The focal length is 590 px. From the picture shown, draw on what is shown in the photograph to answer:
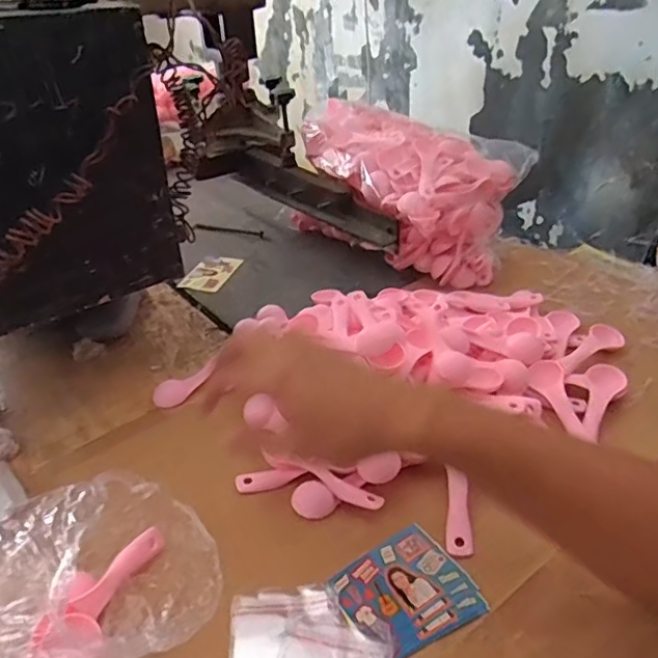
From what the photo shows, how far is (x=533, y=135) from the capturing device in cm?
130.1

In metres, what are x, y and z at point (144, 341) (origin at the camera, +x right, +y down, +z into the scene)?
(-0.219, 0.015, 0.707)

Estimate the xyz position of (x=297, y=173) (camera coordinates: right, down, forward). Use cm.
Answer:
(-4.5, -22.1, 84.5)

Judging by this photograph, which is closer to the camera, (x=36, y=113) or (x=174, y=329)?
(x=36, y=113)

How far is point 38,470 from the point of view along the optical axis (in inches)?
20.92

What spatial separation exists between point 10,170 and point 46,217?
4.5 centimetres

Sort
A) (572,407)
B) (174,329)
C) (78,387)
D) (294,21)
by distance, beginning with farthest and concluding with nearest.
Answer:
(294,21) > (174,329) > (78,387) > (572,407)

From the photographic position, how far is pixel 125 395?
62.5 cm

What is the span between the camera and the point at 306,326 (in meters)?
0.60

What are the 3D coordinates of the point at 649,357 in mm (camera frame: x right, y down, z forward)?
(341, 30, 633)

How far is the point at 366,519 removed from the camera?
0.48 meters

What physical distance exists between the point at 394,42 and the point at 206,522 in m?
1.39

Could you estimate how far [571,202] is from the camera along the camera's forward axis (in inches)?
50.14

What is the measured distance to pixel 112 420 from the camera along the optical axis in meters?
0.59

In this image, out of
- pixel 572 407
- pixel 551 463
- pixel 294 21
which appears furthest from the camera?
pixel 294 21

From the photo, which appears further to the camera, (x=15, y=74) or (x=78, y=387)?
(x=78, y=387)

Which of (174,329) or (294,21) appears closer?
(174,329)

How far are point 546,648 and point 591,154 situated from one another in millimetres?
1050

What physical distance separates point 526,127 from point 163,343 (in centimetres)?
98.5

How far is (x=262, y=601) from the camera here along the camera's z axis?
42.1cm

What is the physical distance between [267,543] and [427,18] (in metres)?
1.33

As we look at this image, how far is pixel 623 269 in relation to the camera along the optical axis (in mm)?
803

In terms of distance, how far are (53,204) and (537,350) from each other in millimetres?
477
